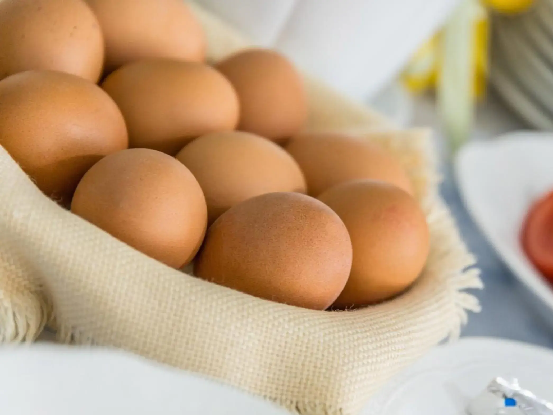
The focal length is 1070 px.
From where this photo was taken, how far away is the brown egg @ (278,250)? 35.1 cm
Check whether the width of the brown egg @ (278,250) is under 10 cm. yes
